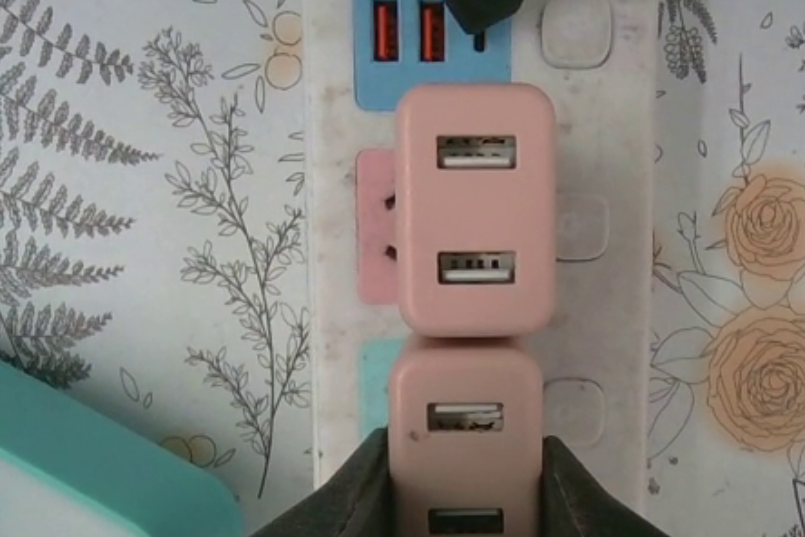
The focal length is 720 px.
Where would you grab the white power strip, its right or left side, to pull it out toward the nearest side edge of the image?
right
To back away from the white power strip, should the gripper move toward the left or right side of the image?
left
